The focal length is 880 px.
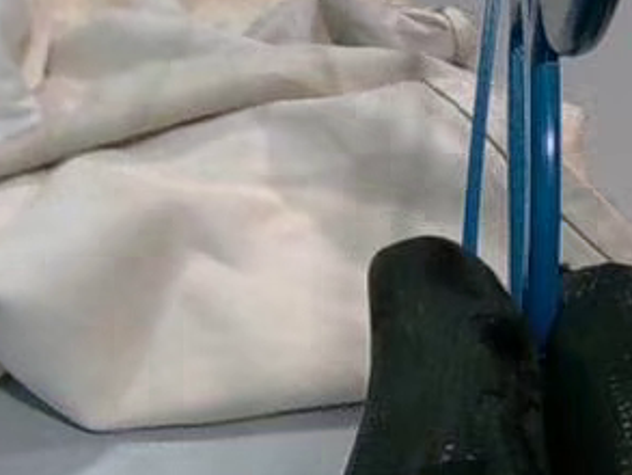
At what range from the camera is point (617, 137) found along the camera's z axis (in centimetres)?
38.2

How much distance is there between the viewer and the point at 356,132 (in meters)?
0.30

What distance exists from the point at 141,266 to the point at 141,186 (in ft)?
0.12

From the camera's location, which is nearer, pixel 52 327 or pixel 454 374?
pixel 454 374

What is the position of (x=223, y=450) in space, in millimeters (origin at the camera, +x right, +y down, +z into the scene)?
(-23, 55, 235)

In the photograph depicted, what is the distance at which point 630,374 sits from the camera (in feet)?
0.23

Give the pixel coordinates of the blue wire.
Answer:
[527,26]

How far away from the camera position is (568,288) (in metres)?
0.09

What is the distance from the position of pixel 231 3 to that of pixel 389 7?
100 mm

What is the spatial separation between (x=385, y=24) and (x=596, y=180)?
141mm

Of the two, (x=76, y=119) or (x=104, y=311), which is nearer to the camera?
(x=104, y=311)

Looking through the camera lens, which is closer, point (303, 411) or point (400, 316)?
point (400, 316)

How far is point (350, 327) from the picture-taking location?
254 millimetres

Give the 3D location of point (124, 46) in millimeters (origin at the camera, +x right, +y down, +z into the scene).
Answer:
(-76, -78, 371)

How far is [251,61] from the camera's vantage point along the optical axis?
341 mm

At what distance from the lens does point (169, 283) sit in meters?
0.26

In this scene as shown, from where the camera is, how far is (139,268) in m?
0.26

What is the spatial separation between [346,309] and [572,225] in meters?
0.07
